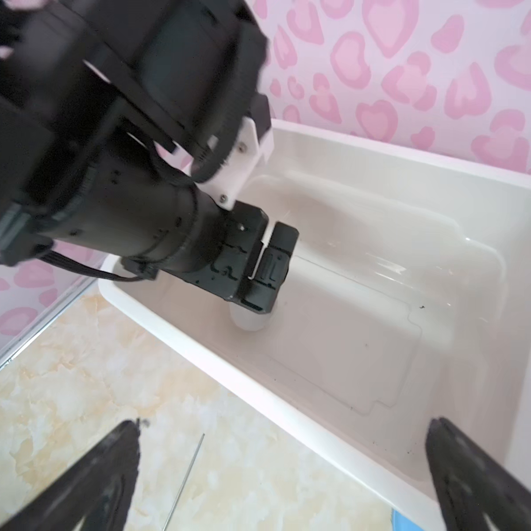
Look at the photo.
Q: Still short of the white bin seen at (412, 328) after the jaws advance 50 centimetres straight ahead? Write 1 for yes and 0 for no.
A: 0
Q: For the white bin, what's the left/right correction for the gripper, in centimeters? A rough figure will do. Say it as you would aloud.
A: Right sixteen centimetres.
